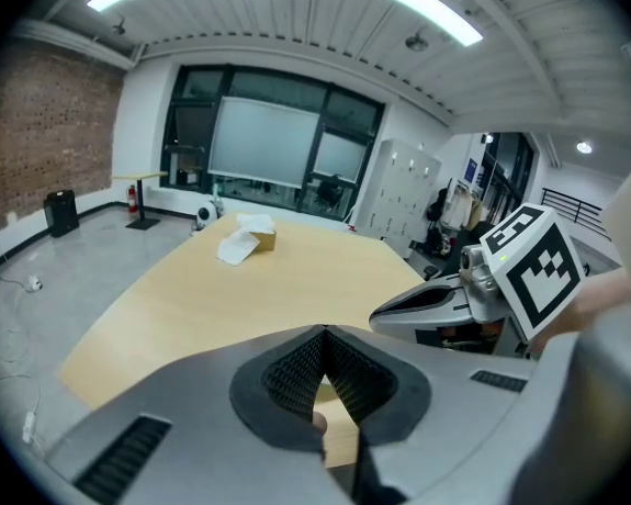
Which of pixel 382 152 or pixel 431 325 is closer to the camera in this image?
pixel 431 325

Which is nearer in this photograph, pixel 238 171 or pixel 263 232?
pixel 263 232

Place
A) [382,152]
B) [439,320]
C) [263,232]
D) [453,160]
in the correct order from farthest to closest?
[453,160], [382,152], [263,232], [439,320]

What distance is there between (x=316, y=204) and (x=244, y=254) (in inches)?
96.19

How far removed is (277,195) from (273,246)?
92.33 inches

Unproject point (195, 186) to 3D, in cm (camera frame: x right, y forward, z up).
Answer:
(-209.8, 241.9, 113.6)

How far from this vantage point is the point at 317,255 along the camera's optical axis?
2.120ft

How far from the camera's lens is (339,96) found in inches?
77.10

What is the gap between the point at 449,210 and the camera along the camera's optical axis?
7.967 ft

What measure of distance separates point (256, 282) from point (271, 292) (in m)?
0.05

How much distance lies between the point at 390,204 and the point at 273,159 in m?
1.87

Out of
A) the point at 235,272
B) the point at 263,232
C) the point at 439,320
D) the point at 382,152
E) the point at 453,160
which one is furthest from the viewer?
the point at 453,160

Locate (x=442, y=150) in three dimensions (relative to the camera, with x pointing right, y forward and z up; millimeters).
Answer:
(2183, 2109, 1737)

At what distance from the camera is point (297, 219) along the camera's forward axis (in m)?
2.64

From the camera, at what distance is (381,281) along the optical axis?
1.917 ft

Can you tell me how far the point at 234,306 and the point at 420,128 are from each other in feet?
10.53

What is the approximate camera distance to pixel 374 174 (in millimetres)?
2101

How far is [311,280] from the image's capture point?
488mm

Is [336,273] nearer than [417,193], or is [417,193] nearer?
[336,273]

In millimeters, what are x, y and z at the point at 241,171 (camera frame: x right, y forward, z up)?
(-1185, 2363, 1280)

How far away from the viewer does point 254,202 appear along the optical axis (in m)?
2.63

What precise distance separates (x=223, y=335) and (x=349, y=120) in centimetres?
303.4

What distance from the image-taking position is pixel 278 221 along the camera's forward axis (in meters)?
0.89
